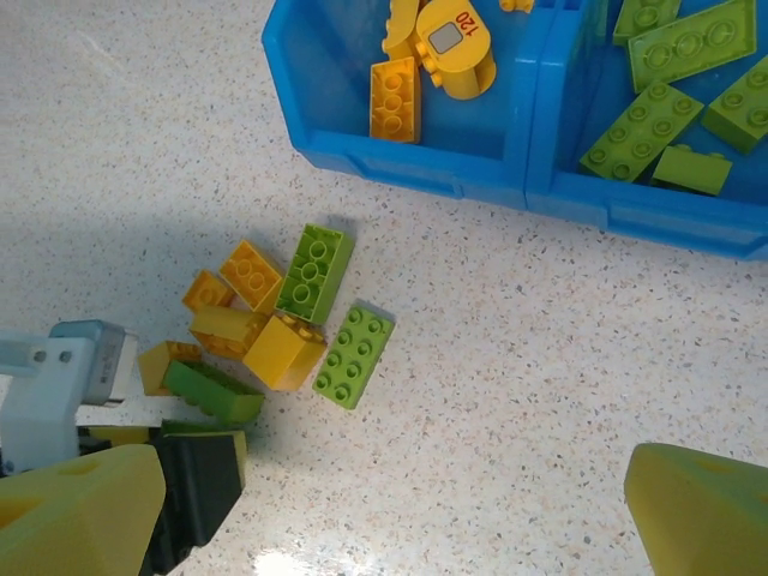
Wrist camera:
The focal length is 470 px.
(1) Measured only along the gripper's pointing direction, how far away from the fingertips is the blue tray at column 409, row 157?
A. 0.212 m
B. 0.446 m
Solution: A
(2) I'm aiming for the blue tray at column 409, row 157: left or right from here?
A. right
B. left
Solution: A
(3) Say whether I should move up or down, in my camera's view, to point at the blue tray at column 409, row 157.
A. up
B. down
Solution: A
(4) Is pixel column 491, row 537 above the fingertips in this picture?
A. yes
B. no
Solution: B
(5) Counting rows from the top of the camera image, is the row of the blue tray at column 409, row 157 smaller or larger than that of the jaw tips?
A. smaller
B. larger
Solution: A
